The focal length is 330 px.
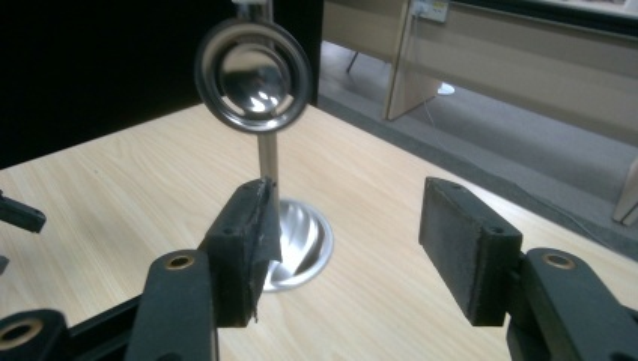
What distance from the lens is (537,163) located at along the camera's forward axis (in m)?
1.890

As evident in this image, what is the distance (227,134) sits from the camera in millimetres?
578

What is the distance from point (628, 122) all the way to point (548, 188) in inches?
18.80

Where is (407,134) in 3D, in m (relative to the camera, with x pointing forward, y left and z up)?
(2.046, -0.560, 0.293)

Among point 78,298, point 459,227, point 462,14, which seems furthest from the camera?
point 462,14

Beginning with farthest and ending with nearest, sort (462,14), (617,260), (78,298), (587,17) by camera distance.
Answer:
(462,14) → (587,17) → (617,260) → (78,298)

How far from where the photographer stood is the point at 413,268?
382mm

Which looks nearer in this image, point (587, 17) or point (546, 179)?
point (587, 17)

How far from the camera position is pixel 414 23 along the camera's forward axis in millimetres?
1746

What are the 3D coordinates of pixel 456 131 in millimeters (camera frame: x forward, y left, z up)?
(2106, -899, 322)

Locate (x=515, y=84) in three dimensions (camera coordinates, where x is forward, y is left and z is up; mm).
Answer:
(1550, -945, 461)

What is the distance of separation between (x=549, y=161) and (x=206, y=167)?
6.830ft

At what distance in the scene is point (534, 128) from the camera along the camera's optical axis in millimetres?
2193

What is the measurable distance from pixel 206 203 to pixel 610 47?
1.627 meters

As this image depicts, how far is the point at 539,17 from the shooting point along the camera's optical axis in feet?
3.079

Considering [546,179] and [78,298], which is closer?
[78,298]

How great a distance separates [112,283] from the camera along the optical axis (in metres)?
0.350

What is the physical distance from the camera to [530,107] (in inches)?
61.28

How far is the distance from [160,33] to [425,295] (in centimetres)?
122.5

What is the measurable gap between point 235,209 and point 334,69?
286.4 cm

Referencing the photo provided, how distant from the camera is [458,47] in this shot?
164.8 centimetres

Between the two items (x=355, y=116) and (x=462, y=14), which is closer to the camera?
(x=462, y=14)

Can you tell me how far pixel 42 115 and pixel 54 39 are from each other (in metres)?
0.235
